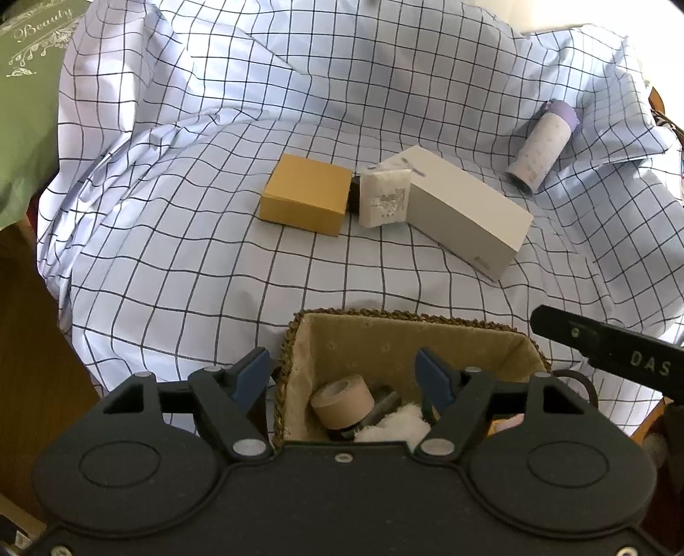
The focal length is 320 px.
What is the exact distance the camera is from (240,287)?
263mm

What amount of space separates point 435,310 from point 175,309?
0.764 feet

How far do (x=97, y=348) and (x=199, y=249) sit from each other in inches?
5.56

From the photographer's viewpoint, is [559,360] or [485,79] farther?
[485,79]

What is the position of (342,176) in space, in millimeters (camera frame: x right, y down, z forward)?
(-4, -112, 337)

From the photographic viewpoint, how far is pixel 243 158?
386 millimetres

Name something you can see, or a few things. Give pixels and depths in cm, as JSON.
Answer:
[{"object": "white soft packet", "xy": [383, 197], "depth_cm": 30.6}, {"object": "woven basket", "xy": [299, 325], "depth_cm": 22.4}, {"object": "checked cloth", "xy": [193, 265], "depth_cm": 27.4}, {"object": "white box", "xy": [466, 212], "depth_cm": 30.5}, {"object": "yellow box", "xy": [306, 193], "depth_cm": 30.8}, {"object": "white-and-purple bottle", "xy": [541, 146], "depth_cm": 41.3}]

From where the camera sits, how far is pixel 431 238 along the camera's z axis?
34.7 cm

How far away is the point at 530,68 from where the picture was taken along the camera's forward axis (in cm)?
38.9

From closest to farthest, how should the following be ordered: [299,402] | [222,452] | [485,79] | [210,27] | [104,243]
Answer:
1. [222,452]
2. [299,402]
3. [104,243]
4. [210,27]
5. [485,79]

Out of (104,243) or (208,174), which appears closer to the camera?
(104,243)

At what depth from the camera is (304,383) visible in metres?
0.214

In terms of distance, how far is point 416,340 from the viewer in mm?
255

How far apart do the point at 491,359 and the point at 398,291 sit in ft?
0.367

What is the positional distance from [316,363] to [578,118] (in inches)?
23.72

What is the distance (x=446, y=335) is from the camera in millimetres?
255

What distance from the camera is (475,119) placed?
47.1 cm

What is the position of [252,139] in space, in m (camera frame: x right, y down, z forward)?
(-0.133, -0.200, 0.412)
